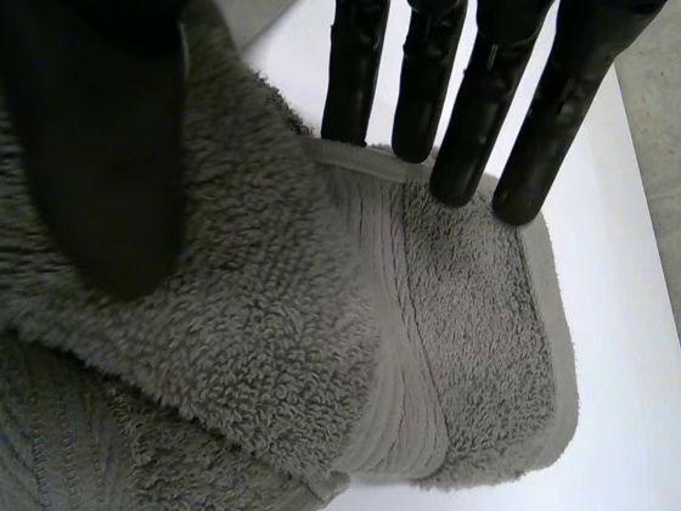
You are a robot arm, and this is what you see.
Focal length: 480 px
the point at 590,408 vs the point at 652,240, which is further away
Answer in a sentence.
Answer:
The point at 652,240 is the more distant one.
For this image, determine the depth of the point at 622,177. No need to be exact. Tell me briefly.
Answer:
About 0.54 m.
Compute the norm of the vector from the point at 652,240 to the point at 564,219. No need to be exact. Answer in a sentence.
Answer:
They're about 0.24 m apart.
depth from camera for the point at 584,293
No need to be exact. Answer in a sentence.
Answer:
The depth is 0.39 m.
Relative to the camera, is the point at 577,274 nearer than the point at 622,258? Return a boolean.
Answer:
true
i need the depth for the point at 564,219
No need to be exact. Tell me briefly.
Answer:
Roughly 0.40 m.
